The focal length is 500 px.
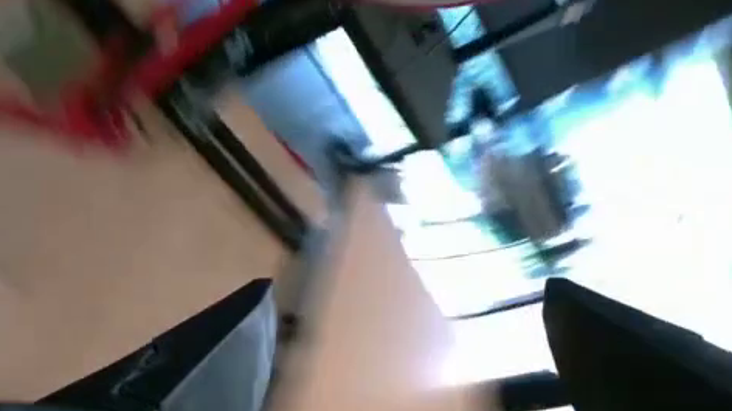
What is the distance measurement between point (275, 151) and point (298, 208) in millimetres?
117

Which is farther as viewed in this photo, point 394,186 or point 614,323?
point 394,186

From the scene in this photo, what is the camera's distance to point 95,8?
66.4 cm

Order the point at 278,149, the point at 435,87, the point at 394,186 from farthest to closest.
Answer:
the point at 394,186 → the point at 435,87 → the point at 278,149

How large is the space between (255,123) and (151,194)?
0.289 meters

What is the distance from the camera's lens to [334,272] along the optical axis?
98.4 cm

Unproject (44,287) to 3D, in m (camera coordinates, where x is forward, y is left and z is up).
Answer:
(0.528, 0.341, -0.087)

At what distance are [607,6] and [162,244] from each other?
3083mm

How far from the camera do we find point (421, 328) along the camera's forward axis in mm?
1227

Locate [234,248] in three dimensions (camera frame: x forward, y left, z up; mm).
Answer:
(787, 205, -68)

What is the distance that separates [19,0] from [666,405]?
29.88 inches

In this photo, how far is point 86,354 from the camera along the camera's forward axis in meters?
0.542

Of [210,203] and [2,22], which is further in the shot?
[210,203]

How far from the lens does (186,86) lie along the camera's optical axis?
0.750m

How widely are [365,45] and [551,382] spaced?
59.81 inches

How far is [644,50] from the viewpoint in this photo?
3.078 meters

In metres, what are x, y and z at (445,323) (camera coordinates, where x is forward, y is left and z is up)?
(1.356, -0.217, -0.319)

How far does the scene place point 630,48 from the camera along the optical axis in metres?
3.092

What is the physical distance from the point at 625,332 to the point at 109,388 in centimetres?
7.4

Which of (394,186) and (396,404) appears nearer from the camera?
(396,404)

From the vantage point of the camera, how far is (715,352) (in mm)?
69

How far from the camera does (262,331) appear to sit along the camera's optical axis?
9.5cm

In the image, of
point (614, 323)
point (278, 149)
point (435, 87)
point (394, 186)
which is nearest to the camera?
point (614, 323)
